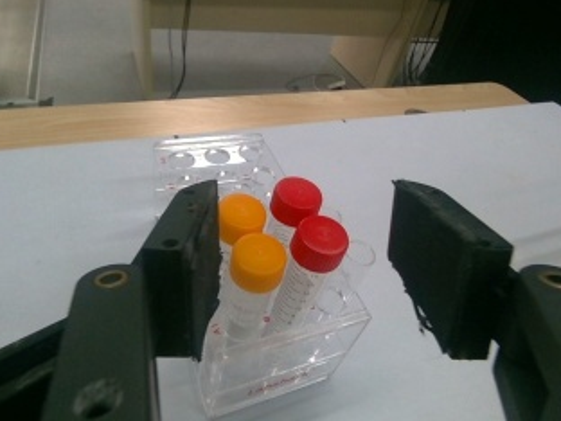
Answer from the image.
Am I right that the orange cap near column 259, row 254 is wider than 4 centimetres?
Answer: No
Planning a pinch grasp on the red cap near column 320, row 238: how wide is it (centimetres)?
Answer: 1.9 centimetres
Distance of the red cap near column 320, row 238 from the lens (centimetres)?
Answer: 14.8 centimetres
